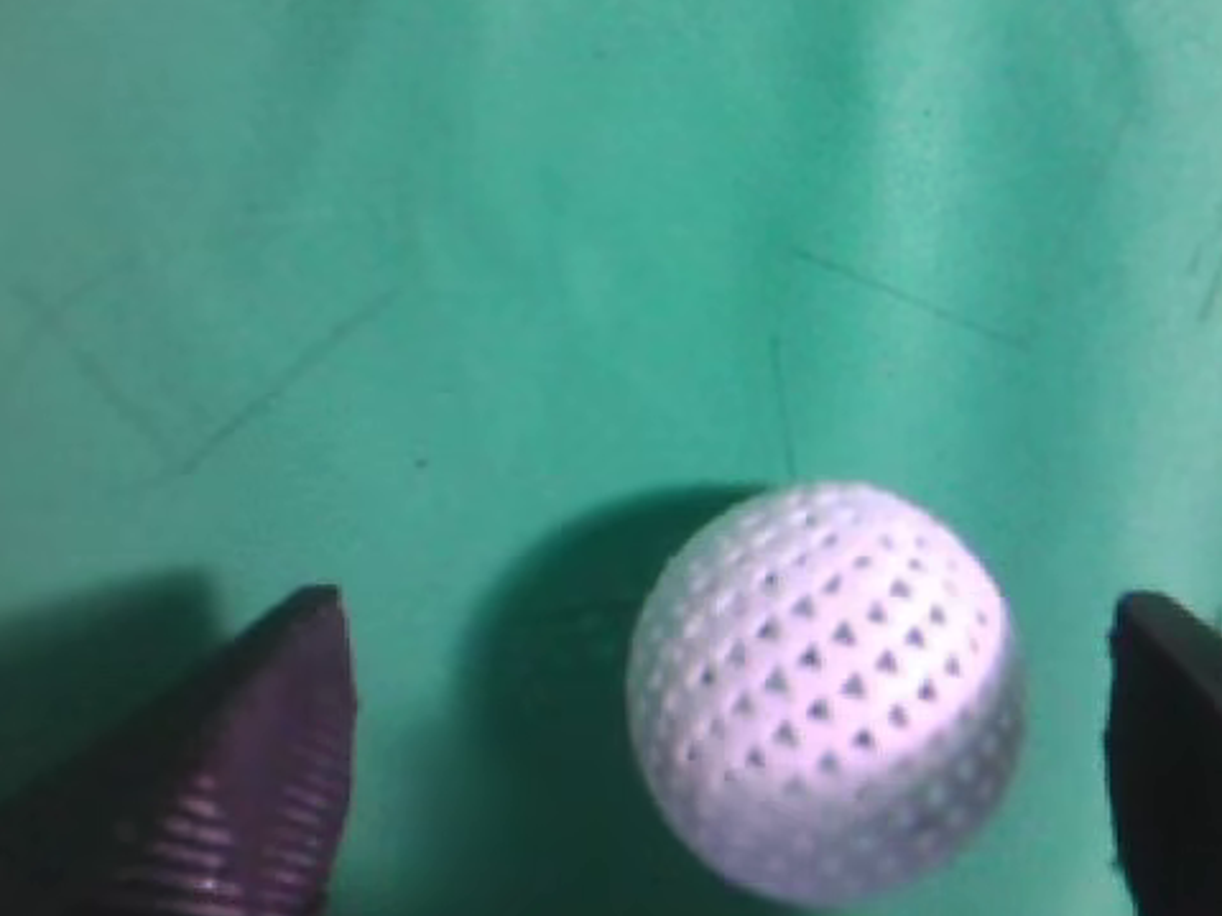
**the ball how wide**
0.038 m

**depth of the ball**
0.114 m

